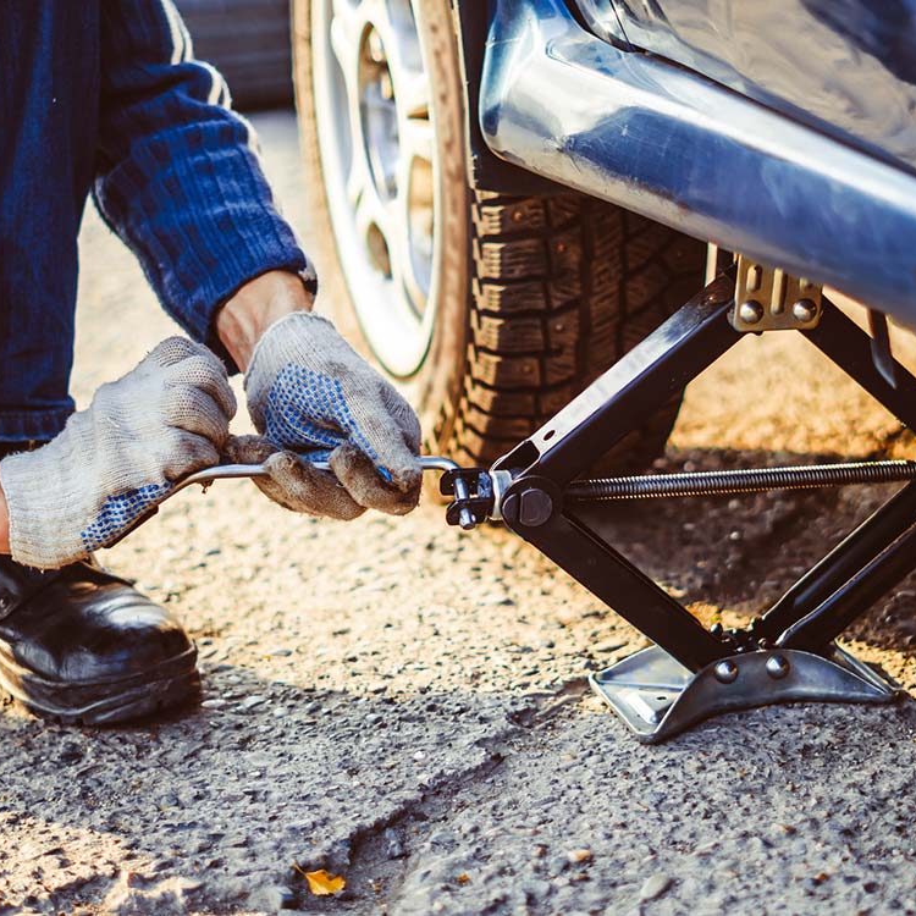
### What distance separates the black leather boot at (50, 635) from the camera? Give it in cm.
approx. 119.7 centimetres

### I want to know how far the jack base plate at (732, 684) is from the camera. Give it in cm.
approx. 117.2 centimetres

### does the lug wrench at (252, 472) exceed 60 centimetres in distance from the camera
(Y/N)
Y

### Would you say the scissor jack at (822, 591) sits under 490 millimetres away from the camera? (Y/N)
N

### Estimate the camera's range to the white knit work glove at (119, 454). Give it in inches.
approx. 42.6 inches

